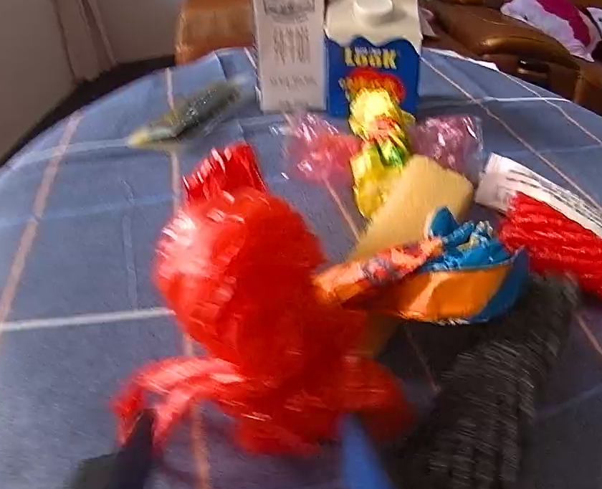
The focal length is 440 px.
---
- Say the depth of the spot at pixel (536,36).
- 60.5 inches.
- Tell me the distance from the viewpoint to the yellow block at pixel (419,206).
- 6.7 inches.
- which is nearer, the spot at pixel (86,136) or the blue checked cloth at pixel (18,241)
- The blue checked cloth at pixel (18,241).
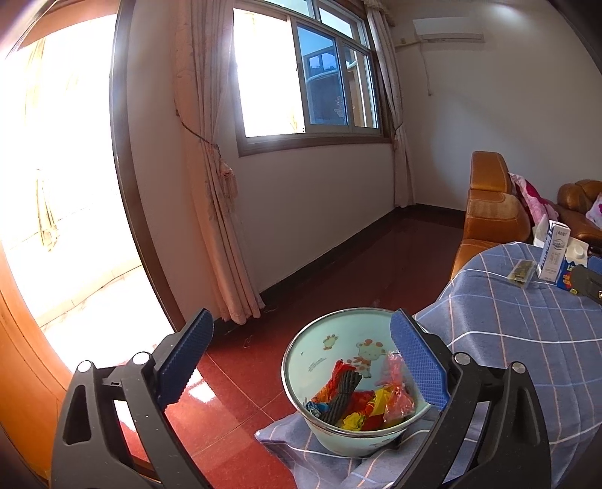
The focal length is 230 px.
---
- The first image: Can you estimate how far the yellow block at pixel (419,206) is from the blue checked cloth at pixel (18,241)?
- 8.4 inches.
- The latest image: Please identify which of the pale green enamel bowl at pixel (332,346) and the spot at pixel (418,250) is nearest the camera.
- The pale green enamel bowl at pixel (332,346).
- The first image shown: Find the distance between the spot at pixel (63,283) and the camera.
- 7.6 inches.
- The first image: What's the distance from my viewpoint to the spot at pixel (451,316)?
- 5.2 inches.
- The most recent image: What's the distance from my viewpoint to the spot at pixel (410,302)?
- 48.5 inches.
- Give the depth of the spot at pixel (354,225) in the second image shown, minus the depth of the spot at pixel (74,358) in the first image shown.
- 69.9 inches.
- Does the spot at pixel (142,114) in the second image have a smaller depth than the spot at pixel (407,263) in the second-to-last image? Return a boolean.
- False
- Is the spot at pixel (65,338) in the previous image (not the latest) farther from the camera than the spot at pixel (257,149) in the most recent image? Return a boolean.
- False
